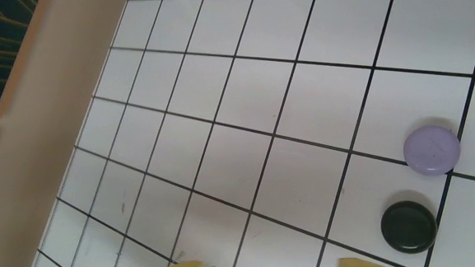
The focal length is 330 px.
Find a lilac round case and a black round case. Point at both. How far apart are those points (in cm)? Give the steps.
Lilac round case: at (432, 150), depth: about 30.5 cm
Black round case: at (409, 227), depth: about 30.2 cm
Offset in the image plane: about 7.6 cm
Depth offset = 30.5 - 30.2 = 0.3 cm
Total distance = sqrt(offset in the image plane^2 + depth offset^2) = sqrt(7.6^2 + 0.3^2) = 7.6 cm
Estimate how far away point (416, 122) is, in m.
0.336
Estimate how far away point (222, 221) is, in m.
0.421
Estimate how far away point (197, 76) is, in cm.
49.7
